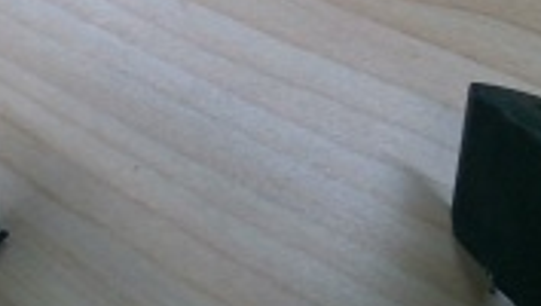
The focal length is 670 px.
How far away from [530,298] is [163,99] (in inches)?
2.44

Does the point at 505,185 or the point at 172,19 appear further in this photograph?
the point at 172,19

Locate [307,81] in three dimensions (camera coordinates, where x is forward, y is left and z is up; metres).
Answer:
(0.119, -0.006, 0.013)

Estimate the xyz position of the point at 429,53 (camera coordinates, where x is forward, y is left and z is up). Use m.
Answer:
(0.124, -0.028, 0.018)

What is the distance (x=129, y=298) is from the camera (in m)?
0.100

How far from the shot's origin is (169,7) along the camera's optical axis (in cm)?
12.1

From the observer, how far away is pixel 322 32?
12.3 centimetres

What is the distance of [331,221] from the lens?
10.9cm

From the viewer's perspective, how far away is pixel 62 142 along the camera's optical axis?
0.107 m

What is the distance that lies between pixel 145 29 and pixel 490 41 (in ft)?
0.207

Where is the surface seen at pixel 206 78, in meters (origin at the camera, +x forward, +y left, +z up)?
(0.116, 0.011, 0.013)

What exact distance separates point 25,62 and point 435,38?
7.4cm

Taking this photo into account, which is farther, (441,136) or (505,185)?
(441,136)

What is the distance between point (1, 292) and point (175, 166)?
33 mm

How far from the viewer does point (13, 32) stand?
11.4 centimetres

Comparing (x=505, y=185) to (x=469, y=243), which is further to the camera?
(x=469, y=243)

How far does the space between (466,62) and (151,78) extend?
2.22 inches

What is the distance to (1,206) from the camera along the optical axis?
102 millimetres

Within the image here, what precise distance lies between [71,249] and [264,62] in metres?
0.046

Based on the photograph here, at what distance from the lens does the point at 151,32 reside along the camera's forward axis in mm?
118

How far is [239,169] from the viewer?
11.0 cm
